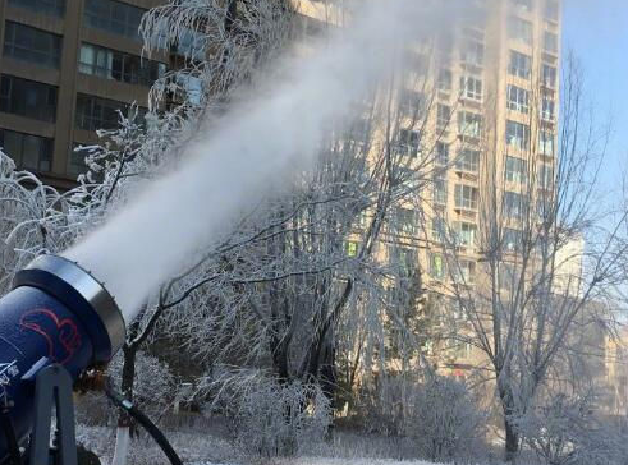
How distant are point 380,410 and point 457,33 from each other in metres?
12.7

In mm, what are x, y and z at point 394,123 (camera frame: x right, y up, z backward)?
(1542, 2091, -19184)

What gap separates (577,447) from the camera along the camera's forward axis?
1620 cm

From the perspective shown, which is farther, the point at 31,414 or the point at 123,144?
the point at 123,144

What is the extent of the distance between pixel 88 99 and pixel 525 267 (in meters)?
29.7

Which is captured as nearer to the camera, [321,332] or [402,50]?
[402,50]

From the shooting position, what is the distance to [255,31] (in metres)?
17.9

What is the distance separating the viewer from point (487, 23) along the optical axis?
33.1 feet

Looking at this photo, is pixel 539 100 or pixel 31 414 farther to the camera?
pixel 539 100

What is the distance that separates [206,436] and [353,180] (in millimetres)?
5328

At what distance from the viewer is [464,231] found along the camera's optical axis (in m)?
22.7

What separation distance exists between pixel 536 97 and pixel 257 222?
30.6ft

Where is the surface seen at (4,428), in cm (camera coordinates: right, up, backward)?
(-138, -88, -458)

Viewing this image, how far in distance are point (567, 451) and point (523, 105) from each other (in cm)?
819

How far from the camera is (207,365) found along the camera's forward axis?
20.7 metres

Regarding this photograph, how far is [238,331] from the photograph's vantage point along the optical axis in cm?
1909

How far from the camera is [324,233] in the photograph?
1765cm

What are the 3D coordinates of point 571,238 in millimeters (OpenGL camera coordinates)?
(5380, -121, -20826)

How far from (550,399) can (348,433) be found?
3803 mm

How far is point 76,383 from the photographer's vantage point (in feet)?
17.0

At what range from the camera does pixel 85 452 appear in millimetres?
7978

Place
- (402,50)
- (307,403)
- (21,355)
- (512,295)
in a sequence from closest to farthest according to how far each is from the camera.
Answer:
(21,355), (402,50), (307,403), (512,295)

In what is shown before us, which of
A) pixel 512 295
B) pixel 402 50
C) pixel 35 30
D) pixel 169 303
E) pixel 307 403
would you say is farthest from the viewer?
pixel 35 30
